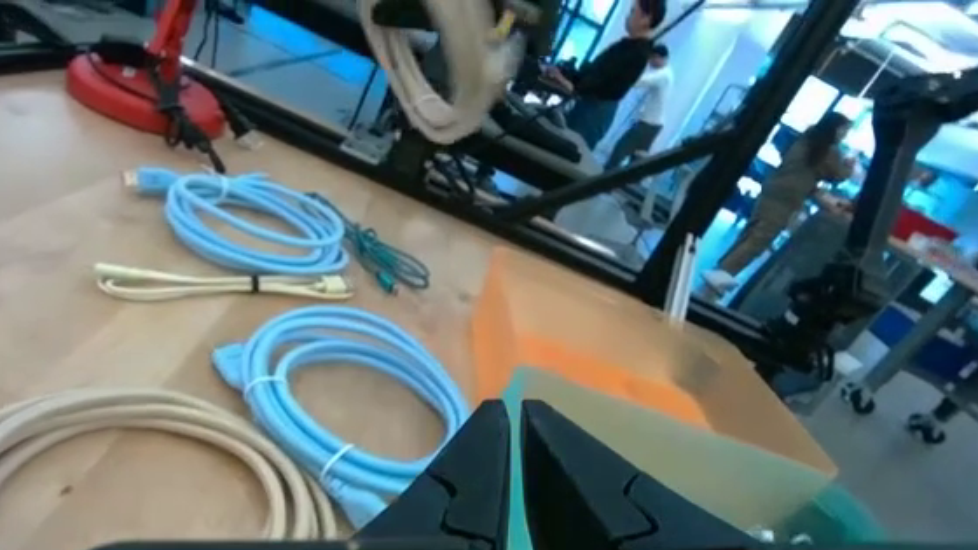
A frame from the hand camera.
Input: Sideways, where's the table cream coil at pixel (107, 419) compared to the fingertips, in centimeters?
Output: left: 17.3
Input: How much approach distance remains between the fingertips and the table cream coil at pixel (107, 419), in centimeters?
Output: 13.1
